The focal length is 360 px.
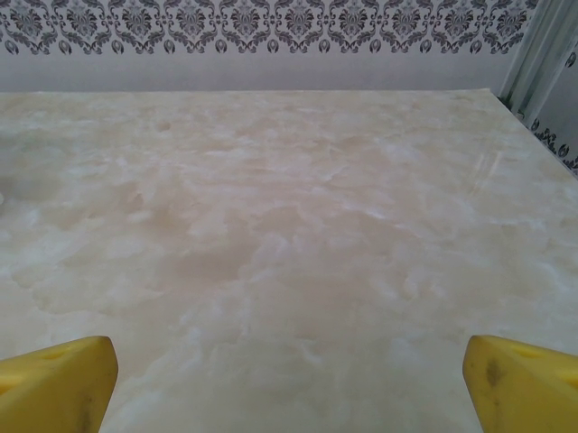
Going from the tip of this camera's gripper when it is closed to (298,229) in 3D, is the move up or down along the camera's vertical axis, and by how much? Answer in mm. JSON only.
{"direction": "up", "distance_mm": 29}

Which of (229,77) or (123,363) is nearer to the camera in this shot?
(123,363)

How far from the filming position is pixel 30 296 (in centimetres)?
21.2

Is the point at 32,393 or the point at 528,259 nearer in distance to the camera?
the point at 32,393

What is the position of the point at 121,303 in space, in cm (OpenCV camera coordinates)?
(-9.9, 4.9, 20.9)

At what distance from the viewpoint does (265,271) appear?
226 mm

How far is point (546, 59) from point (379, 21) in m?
0.198

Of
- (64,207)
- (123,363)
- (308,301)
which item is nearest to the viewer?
(123,363)

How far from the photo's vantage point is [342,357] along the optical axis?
0.186 meters

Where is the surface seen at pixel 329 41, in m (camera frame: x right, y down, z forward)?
(0.046, -0.207, 0.406)

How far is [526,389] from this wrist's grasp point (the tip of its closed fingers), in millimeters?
52

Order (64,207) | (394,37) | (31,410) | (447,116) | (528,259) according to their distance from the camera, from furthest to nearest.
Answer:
(394,37), (447,116), (64,207), (528,259), (31,410)

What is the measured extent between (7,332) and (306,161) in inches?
9.39

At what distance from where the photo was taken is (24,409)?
6.3 centimetres

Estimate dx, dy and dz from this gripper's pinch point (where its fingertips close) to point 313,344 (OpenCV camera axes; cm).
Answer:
(1.3, 3.2, 9.9)

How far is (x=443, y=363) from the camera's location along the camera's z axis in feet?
0.606

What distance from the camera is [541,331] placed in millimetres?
199

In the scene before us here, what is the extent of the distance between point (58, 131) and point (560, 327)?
1.441ft

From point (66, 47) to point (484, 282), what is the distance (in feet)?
1.579

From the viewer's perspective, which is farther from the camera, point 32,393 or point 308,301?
point 308,301

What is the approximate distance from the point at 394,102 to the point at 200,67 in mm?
231

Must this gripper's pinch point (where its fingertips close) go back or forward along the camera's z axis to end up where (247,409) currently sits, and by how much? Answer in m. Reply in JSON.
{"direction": "forward", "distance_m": 0.075}

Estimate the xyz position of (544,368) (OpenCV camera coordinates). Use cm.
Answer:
(5.2, 3.0, 7.2)

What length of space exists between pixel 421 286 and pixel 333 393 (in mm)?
88

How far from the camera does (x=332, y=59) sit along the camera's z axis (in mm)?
420

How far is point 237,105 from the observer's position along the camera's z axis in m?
0.388

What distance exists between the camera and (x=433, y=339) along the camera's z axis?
194mm
